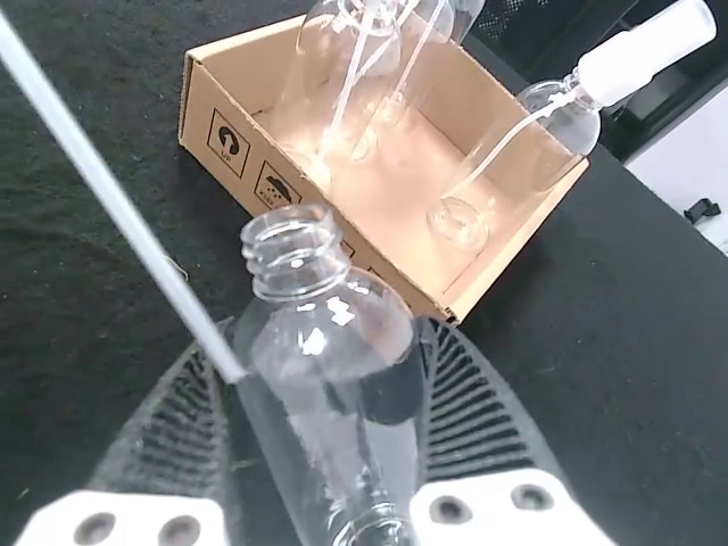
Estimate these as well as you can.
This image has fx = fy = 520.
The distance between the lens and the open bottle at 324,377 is 13.1cm.
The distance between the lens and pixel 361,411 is 13.1cm.
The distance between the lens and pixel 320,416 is 13.2cm.
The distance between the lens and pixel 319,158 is 27.0cm.
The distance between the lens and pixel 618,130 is 141.0cm.
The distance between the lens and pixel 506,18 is 54.2cm.
